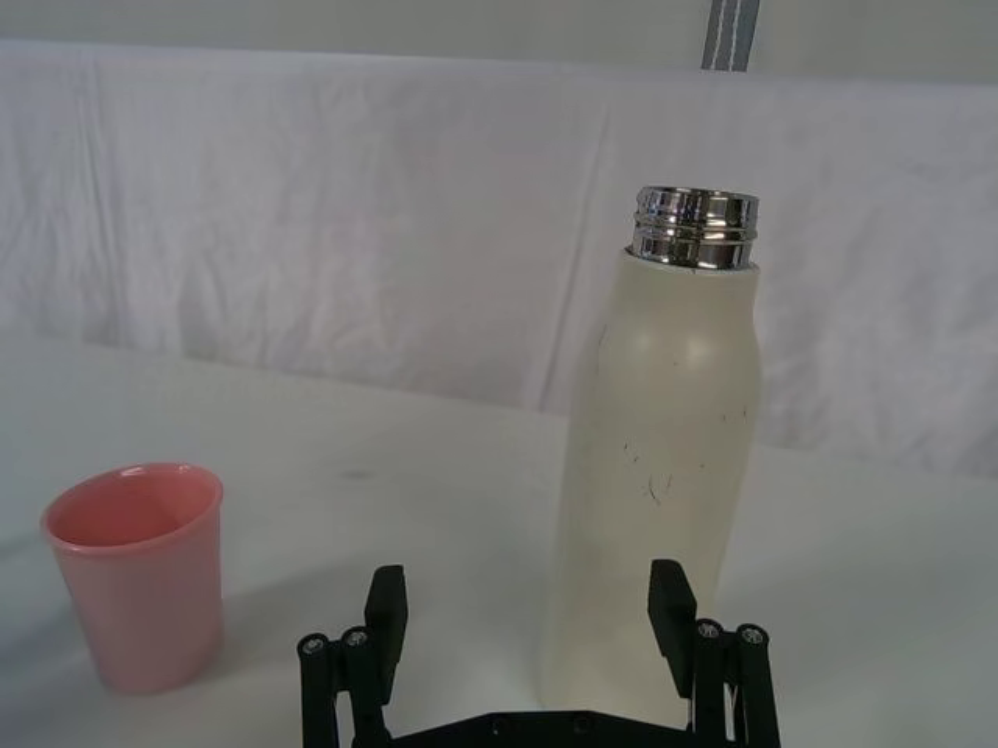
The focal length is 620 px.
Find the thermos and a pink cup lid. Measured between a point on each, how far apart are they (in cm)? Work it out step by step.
Thermos: pixel (658, 476), depth ≈ 20.5 cm
Pink cup lid: pixel (139, 569), depth ≈ 23.8 cm
Offset across the image ≈ 19.9 cm
Depth offset = 23.8 - 20.5 = 3.3 cm
Distance = √(offset across the image² + depth offset²) = √(19.9² + 3.3²) = 20.2 cm
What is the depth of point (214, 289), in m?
0.684
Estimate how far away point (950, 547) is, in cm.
41.4
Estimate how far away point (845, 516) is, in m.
0.444
